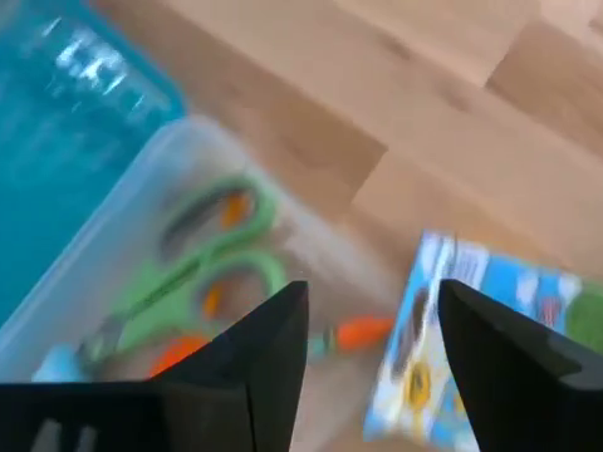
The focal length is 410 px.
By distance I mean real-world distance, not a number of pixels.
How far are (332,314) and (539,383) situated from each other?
0.126 m

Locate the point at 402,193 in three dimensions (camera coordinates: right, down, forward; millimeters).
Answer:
(45, -14, 177)

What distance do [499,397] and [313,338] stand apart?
0.388 ft

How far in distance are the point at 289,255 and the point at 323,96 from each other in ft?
0.252

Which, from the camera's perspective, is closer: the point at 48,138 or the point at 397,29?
the point at 397,29

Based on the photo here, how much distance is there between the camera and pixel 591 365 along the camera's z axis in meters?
0.058

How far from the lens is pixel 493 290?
156mm

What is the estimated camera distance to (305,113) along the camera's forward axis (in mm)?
193

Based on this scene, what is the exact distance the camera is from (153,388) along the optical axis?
36 millimetres

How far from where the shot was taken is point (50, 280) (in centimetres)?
22.6

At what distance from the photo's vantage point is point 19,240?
0.236 metres

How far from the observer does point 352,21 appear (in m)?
0.190

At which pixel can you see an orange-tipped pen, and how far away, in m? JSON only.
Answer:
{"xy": [363, 333], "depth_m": 0.176}

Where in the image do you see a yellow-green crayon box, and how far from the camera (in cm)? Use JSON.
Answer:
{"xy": [596, 328], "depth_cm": 14.7}

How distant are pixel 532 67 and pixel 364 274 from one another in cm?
11.5

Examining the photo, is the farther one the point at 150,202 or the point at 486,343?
the point at 150,202

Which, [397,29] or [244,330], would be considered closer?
[244,330]

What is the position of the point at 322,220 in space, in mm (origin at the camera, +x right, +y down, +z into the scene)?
(10, -3, 186)

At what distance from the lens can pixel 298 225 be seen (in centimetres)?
18.9
